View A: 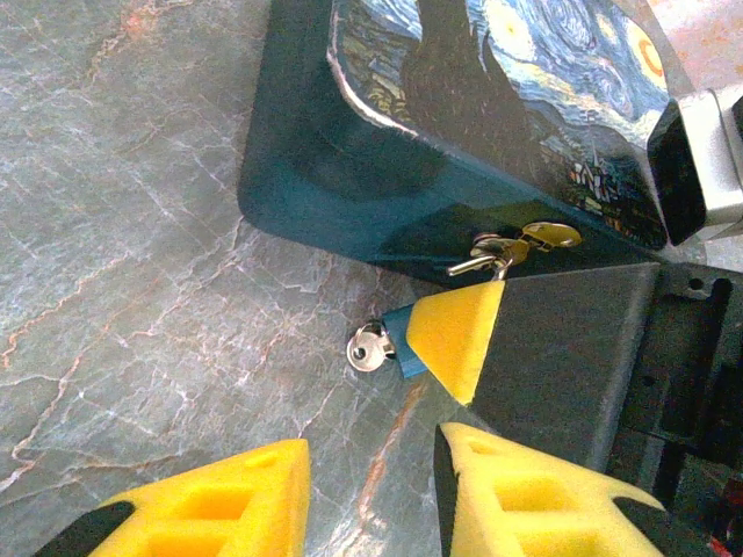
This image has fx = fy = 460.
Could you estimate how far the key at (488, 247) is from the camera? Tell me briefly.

5.9 inches.

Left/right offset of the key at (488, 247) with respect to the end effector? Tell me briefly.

Probably 1.5 inches to the right.

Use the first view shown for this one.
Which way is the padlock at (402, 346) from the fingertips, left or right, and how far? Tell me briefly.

For the padlock at (402, 346): 0.4 inches to the right.

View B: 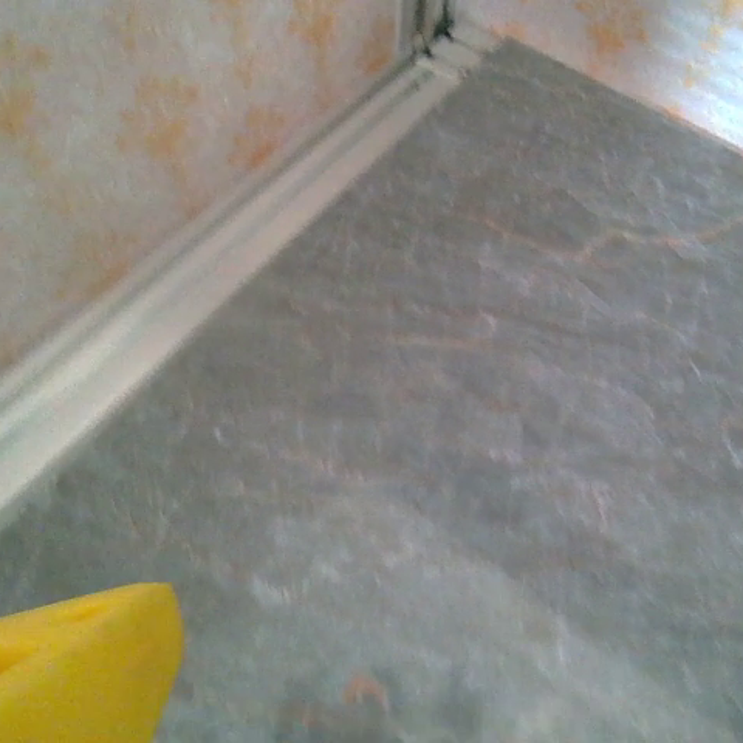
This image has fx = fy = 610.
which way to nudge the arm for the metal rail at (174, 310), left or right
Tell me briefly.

From what I can see, left.

